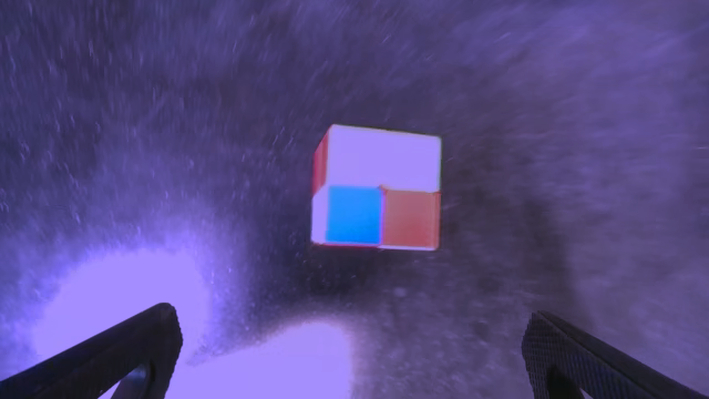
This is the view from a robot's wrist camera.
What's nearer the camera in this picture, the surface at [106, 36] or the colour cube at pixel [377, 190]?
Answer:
The colour cube at pixel [377, 190] sits closer.
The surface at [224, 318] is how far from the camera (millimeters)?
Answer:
Maybe 185mm.
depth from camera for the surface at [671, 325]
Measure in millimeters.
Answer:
Estimated at 239mm.
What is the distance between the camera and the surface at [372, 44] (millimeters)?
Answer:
Close to 215mm.
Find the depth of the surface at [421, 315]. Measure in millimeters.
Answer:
About 206mm from the camera.
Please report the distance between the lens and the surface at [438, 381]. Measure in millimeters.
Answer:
Close to 205mm.
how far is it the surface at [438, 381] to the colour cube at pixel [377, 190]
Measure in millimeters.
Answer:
My estimate is 124mm.
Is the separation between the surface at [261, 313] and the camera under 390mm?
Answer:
yes
